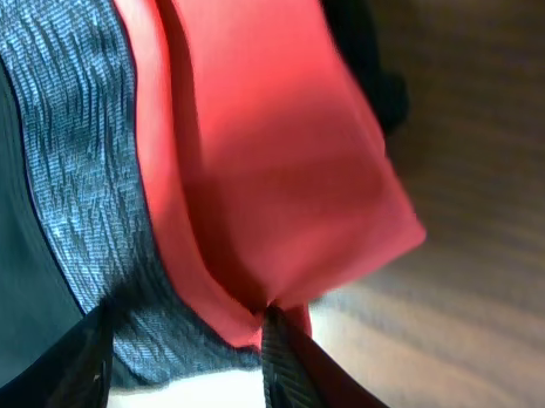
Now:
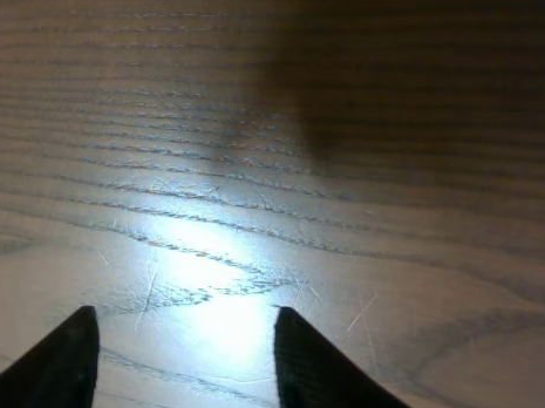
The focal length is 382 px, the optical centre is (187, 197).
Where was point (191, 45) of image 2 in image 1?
out of view
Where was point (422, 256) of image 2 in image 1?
out of view
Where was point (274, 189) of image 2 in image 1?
out of view
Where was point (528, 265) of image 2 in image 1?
out of view
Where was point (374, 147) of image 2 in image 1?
out of view
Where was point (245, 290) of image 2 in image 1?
out of view
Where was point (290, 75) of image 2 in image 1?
out of view
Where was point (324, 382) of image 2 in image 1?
on the gripper
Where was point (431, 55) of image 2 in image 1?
out of view
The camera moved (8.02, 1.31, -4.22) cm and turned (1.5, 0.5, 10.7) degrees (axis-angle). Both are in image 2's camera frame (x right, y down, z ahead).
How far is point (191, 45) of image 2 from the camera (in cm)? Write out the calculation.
In image 1: out of view, so can't triangulate
Depth ≈ 12.5 cm
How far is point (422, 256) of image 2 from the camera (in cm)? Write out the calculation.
In image 1: out of view, so can't triangulate
Depth ≈ 12.9 cm
